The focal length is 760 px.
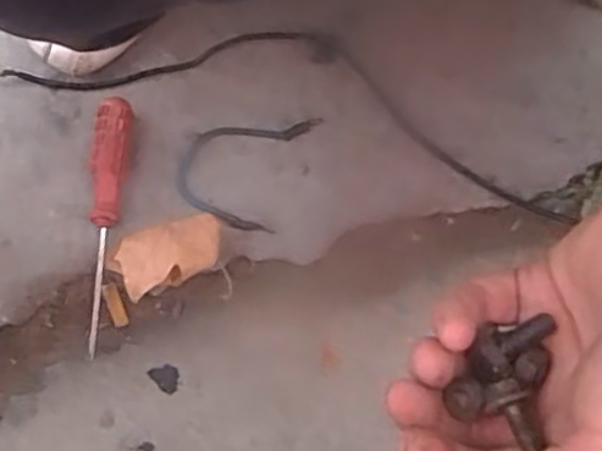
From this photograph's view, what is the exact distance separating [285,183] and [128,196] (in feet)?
0.377

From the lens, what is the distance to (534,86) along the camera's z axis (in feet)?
1.943

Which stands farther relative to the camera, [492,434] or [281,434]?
[281,434]

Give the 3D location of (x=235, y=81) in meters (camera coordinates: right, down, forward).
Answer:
(-0.050, -0.109, 0.574)

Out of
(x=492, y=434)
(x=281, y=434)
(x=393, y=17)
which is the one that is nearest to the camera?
(x=492, y=434)

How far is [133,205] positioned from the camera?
1.795 feet

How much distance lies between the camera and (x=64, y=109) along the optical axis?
1.840 ft

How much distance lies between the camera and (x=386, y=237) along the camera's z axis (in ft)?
1.876

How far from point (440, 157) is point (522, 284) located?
310 millimetres

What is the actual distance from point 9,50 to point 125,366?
257mm

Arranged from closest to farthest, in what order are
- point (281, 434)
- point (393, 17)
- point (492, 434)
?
point (492, 434) → point (281, 434) → point (393, 17)

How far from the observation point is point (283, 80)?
577 millimetres

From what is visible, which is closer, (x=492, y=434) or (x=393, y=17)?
(x=492, y=434)

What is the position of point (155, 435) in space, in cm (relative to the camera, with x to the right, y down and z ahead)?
(-10.1, 14.5, 52.4)

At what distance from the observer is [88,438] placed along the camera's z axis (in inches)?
20.43

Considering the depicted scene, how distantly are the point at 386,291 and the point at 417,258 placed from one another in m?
0.033

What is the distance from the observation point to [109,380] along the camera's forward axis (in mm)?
531

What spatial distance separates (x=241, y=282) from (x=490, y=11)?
11.05 inches

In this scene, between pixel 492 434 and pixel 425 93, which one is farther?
pixel 425 93

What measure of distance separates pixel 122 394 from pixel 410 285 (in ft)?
0.721

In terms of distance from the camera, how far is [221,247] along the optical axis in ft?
1.785

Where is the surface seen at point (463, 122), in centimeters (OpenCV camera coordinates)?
(11.8, -7.6, 58.2)

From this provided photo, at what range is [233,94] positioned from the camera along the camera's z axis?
57.2cm
